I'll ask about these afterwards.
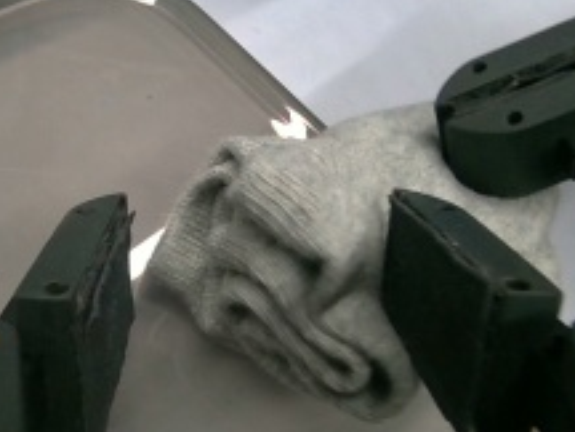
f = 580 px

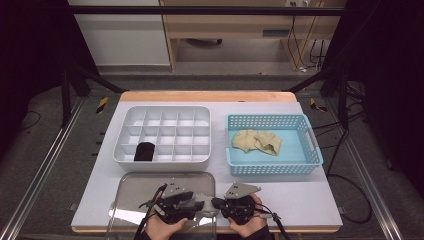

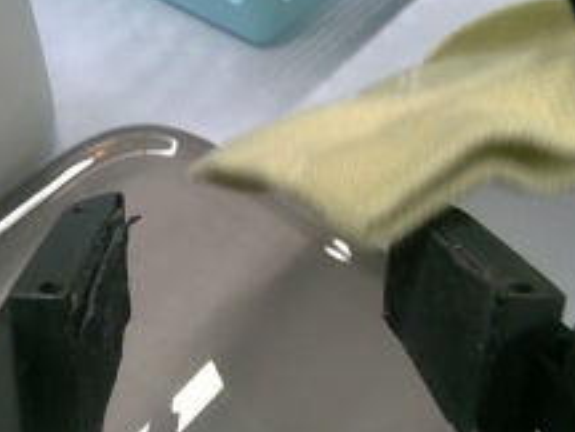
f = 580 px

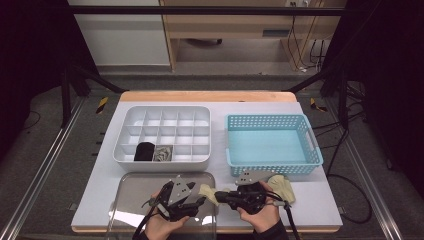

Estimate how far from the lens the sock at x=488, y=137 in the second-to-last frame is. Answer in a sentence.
The distance from the camera to the sock at x=488, y=137 in the second-to-last frame is 95 mm.
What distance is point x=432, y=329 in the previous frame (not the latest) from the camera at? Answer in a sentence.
Point x=432, y=329 in the previous frame (not the latest) is at a depth of 89 mm.
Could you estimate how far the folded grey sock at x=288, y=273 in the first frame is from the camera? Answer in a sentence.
The distance from the camera to the folded grey sock at x=288, y=273 in the first frame is 92 mm.
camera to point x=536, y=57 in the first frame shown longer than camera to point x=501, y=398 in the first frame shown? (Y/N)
Y
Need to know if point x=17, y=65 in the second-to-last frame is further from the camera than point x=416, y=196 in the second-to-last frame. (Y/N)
Y
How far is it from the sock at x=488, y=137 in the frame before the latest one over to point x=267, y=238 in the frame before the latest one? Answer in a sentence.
Taking depth into account, the sock at x=488, y=137 in the frame before the latest one and point x=267, y=238 in the frame before the latest one are 87 mm apart.
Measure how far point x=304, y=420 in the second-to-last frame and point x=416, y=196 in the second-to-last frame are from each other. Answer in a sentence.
The direct distance between point x=304, y=420 in the second-to-last frame and point x=416, y=196 in the second-to-last frame works out to 74 mm.
